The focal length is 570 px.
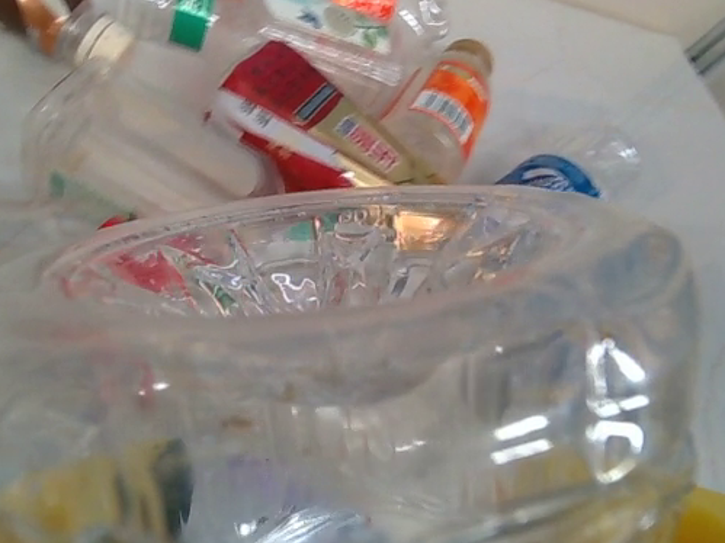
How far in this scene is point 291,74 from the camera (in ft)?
0.908

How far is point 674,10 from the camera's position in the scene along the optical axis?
2.199 ft

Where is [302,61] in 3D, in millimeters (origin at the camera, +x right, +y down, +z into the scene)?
(-30, -106, 285)

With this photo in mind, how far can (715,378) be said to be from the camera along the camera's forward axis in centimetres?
42.3

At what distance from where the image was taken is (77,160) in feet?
0.739

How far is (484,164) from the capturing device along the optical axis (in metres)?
0.420

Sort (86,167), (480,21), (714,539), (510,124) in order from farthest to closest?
(480,21) > (510,124) > (86,167) > (714,539)

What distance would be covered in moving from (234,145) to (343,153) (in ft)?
0.168

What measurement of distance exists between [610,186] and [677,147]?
236mm

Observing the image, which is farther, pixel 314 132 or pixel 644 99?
pixel 644 99

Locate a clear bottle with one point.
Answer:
(345, 392)

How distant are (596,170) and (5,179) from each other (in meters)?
0.347

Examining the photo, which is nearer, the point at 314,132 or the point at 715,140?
the point at 314,132

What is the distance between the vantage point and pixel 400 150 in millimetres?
287

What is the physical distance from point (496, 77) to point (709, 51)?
424 mm

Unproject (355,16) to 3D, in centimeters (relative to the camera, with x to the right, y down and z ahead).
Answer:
(-0.4, -15.1, 33.5)

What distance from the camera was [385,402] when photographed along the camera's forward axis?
104mm

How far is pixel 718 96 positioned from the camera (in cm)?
74.2
